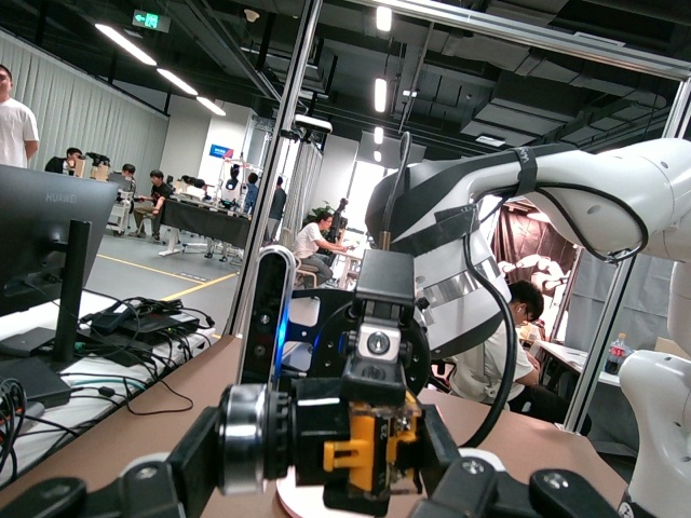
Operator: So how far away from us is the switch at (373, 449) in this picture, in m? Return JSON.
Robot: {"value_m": 0.133}
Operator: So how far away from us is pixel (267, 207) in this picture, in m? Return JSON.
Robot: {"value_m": 1.277}
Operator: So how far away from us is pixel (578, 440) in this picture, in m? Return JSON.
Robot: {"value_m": 1.323}
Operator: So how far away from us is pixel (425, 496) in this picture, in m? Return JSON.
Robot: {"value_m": 0.091}
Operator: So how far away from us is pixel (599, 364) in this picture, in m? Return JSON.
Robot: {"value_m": 1.393}
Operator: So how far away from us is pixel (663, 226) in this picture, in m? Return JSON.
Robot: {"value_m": 0.467}
